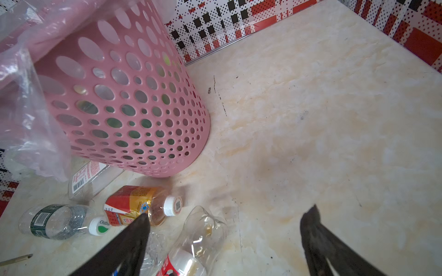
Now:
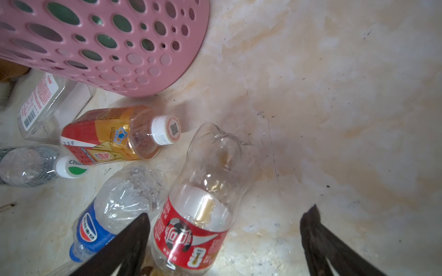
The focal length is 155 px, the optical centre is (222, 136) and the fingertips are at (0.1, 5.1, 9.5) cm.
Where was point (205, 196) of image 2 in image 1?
[191, 258]
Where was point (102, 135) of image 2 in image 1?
[132, 206]
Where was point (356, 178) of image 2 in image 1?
[288, 253]
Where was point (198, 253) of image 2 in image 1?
out of view
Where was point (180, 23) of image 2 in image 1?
[191, 143]
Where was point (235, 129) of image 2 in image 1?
[217, 209]
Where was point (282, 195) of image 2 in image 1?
[243, 263]
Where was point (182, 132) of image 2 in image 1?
[182, 206]
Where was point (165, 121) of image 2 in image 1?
[173, 200]
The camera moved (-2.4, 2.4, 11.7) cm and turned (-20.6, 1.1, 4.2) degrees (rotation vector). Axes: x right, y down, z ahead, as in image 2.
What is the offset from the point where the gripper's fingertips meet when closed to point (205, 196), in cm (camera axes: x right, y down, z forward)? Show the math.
Match in image 1: (191, 258)
Lens distortion: small, but non-square pixels can throw off triangulation
Estimated depth ≈ 12.5 cm
Right of the camera ≈ -1.4 cm
Down from the camera ≈ 4.5 cm
From the fingertips = (right, down, depth) − fingertips = (-1.4, 4.5, 12.5) − (0.1, 5.1, 9.5) = (-1.5, -0.6, 3.0) cm
If I closed now, would that point be between the fingertips? no
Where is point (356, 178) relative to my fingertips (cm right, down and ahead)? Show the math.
Match in image 1: (288, 253)
Lens distortion: small
Corrected for the turn = (288, 253) rotated by (20.6, -1.1, -4.2) degrees = (279, 177)
Disparity in x = 279 − 356 = -77 px
Pixels from centre = 279 − 222 = 57 px
Depth = (focal length × move right − pixels from centre × move ahead) / disparity = (155 × (-2.4) − 57 × 11.7) / (-77) = (-372 − 666.9) / (-77) = -1038.9 / (-77) = 13.5 cm
Right of the camera ≈ 11.7 cm
Down from the camera ≈ 3.5 cm
From the fingertips = (right, down, depth) − fingertips = (11.7, 3.5, 13.5) − (0.1, 5.1, 9.5) = (11.6, -1.6, 4.0) cm
If I closed now, would that point be between the fingertips? no
